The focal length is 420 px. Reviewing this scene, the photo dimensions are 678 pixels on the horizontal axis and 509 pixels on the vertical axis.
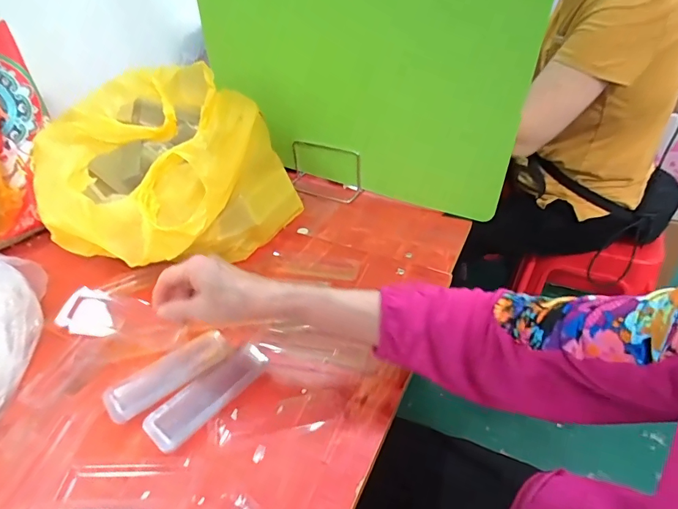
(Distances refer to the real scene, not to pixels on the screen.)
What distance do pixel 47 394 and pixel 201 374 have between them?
179mm

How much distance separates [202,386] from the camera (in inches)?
18.58

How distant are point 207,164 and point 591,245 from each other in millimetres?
831

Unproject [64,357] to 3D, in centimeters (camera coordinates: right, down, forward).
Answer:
(-34.5, 13.0, 52.6)

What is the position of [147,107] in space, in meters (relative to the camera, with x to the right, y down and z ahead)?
(-0.349, -0.267, 0.762)

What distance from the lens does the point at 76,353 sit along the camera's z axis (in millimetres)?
527

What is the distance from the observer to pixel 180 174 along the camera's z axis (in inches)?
24.09

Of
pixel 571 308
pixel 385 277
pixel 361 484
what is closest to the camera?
pixel 571 308

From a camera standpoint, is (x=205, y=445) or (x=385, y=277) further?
(x=385, y=277)

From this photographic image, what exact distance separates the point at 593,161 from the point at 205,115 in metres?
0.740

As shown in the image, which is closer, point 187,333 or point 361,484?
point 361,484

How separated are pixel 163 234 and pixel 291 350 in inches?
8.26

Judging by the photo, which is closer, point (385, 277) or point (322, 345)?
point (322, 345)

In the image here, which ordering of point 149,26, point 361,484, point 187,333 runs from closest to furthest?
point 361,484 < point 187,333 < point 149,26

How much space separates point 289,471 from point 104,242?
0.340 meters

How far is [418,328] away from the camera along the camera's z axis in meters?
0.405

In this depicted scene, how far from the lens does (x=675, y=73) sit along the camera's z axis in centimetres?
72.0

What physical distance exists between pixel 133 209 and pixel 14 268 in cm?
21.8

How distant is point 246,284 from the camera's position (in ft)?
1.431

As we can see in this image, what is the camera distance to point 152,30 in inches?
46.86

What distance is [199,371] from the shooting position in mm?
487

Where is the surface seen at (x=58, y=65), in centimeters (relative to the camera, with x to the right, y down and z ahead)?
(-85.3, -57.4, 127.4)

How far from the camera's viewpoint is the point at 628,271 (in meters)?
0.966
